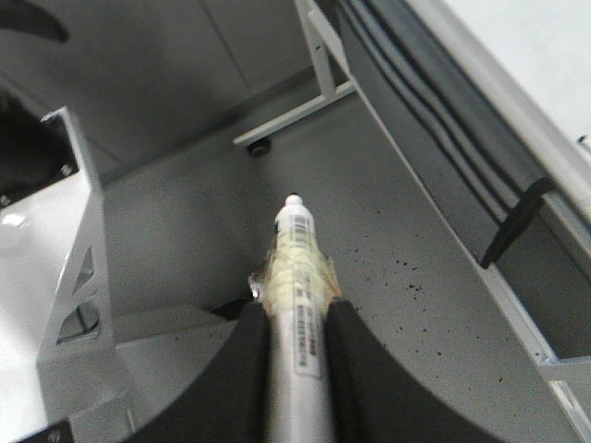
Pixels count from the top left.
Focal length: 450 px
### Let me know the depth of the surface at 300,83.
122.9 centimetres

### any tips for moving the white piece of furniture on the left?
grab it by a solid part of its frame and move it slowly so it doesn't bump anything nearby.

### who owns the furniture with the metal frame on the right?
i can't tell who owns it from a photo.

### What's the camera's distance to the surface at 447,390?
95.5 centimetres

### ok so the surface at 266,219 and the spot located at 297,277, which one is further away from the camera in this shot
the surface at 266,219

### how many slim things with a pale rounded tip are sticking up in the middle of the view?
there's just one.

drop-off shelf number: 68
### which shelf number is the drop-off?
the drop-off is shelf number 68.

